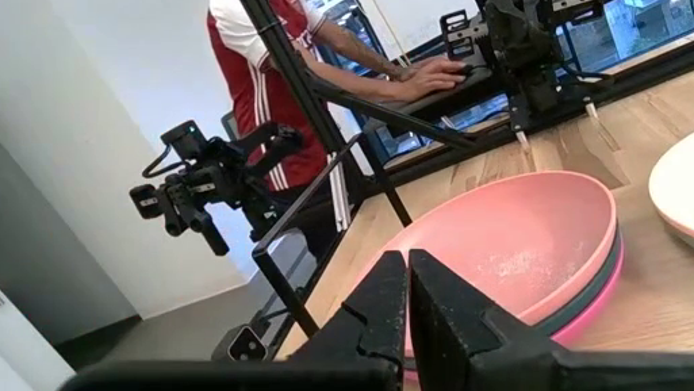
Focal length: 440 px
Need depth of the point at (99, 122) from the camera. In centimetres, please. Number only.
297
I want to know how far the point at (567, 284) is from the camera. In centimetres, please. Number only.
23
Does the point at (179, 272) or the point at (610, 324) sit farther from the camera?
point at (179, 272)
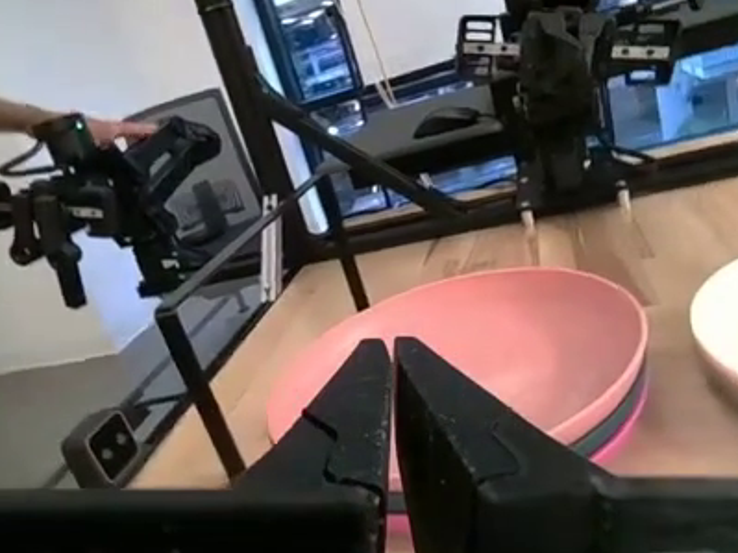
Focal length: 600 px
Need depth of the point at (725, 322) from the camera. In centimetres, please. Number only.
34
I want to know how far the point at (245, 446) is from the camera. In centimetres, please. Number only.
46
Does the point at (594, 121) or the point at (561, 302) sit farther from the camera?
point at (594, 121)
